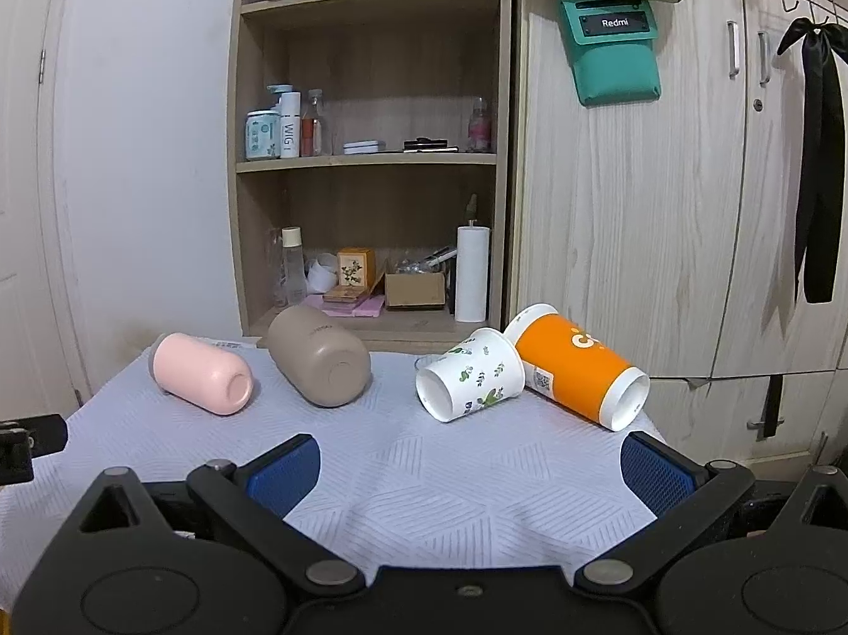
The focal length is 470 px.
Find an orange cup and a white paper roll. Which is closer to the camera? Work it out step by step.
Orange cup: at (569, 368), depth: about 41.8 cm
White paper roll: at (472, 237), depth: about 84.1 cm
Compare the depths: 41.8 < 84.1
Closer to the camera: orange cup
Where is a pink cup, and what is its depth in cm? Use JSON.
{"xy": [210, 377], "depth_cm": 38.0}
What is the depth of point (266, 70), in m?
0.78
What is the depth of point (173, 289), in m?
1.17
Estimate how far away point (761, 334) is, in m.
0.78
